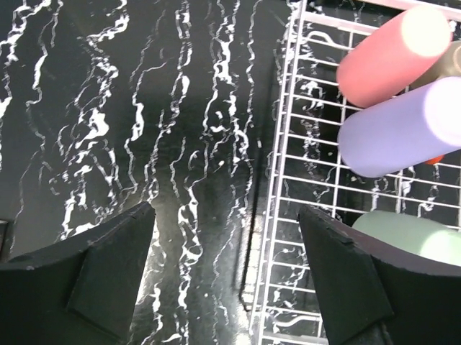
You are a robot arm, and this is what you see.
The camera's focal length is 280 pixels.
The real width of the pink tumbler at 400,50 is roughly 6.6 cm.
